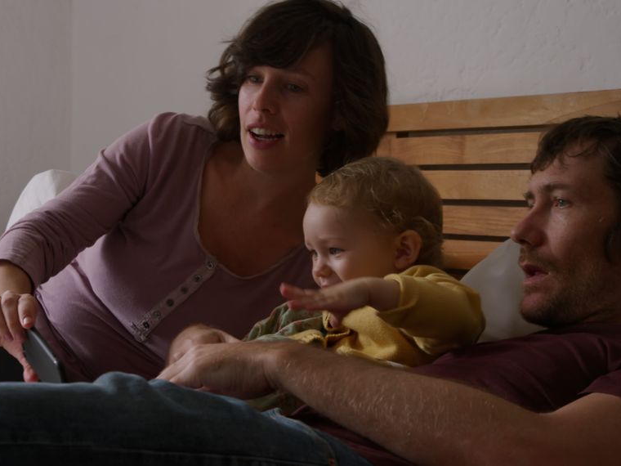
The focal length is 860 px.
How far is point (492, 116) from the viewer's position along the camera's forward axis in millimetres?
2110

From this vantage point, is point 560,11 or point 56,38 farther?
point 56,38

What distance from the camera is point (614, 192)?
4.22ft

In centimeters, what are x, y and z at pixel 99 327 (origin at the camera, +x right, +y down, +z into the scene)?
(-41, 18, 163)

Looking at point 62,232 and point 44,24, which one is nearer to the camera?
point 62,232

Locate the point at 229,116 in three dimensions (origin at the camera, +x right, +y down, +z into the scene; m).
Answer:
(-0.17, -0.24, 1.74)

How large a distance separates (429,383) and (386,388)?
0.16ft

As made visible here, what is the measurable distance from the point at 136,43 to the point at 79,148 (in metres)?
0.60

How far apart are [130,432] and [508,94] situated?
5.15 ft

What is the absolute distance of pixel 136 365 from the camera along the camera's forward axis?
1.62 metres

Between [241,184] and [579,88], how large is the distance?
867 millimetres

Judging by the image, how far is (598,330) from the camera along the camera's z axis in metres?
1.20

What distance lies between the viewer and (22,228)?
1536 mm

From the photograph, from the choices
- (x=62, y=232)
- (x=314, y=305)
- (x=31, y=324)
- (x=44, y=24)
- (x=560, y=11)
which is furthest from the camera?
(x=44, y=24)

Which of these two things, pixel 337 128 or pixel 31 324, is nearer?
pixel 31 324

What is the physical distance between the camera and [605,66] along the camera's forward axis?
1.99m

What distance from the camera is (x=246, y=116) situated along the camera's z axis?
5.34 ft

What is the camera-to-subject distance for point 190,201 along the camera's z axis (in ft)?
5.55

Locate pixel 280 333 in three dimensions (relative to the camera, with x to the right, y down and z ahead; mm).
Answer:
(-50, 168, 1438)

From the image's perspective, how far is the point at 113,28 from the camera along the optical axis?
353 cm

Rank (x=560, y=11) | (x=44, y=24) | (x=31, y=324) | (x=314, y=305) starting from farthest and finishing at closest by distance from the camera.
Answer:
(x=44, y=24) → (x=560, y=11) → (x=31, y=324) → (x=314, y=305)

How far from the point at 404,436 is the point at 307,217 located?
1.64 feet

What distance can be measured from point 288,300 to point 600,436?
37 centimetres
